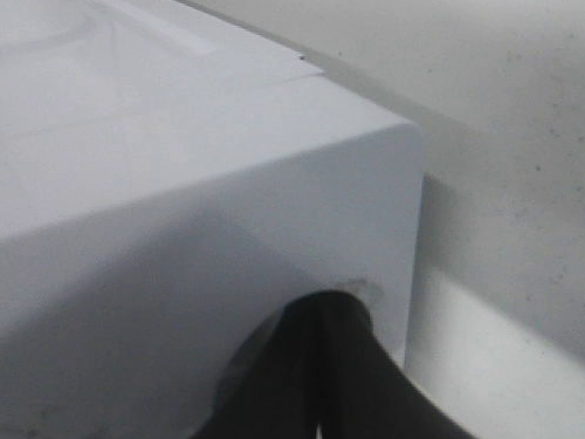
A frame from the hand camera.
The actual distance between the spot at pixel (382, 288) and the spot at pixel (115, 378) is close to 5.4 cm.
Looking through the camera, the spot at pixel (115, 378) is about 9.2 cm away.
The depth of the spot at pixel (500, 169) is 10.8 cm.
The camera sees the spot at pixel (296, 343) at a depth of 9.7 cm.
